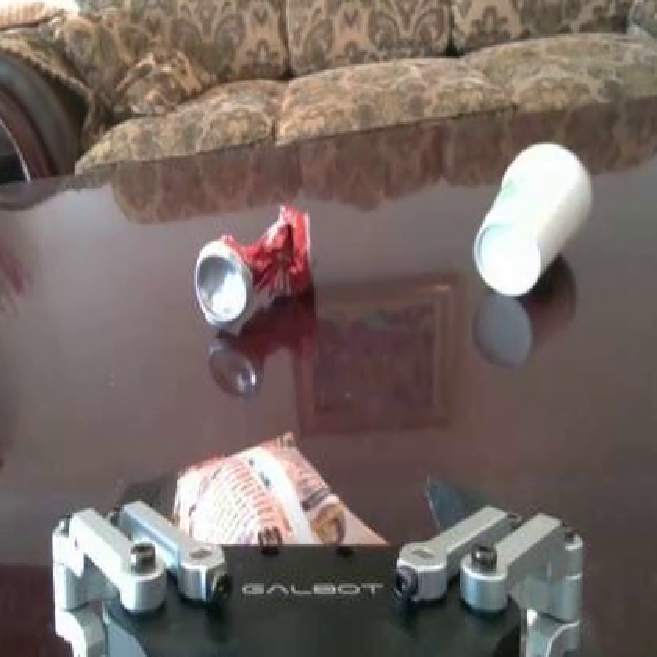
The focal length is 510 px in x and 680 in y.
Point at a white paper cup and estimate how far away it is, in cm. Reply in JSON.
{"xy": [540, 207], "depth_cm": 44.4}
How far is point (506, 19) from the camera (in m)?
1.675
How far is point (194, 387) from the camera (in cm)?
44.3
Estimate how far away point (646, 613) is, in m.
0.258
